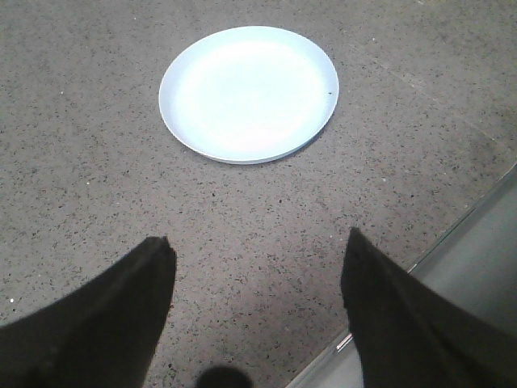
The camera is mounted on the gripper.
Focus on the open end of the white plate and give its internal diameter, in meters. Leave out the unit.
0.17
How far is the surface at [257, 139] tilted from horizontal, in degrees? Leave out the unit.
1
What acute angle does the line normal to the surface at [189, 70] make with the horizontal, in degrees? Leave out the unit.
66
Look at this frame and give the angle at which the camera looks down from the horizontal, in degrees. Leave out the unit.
61
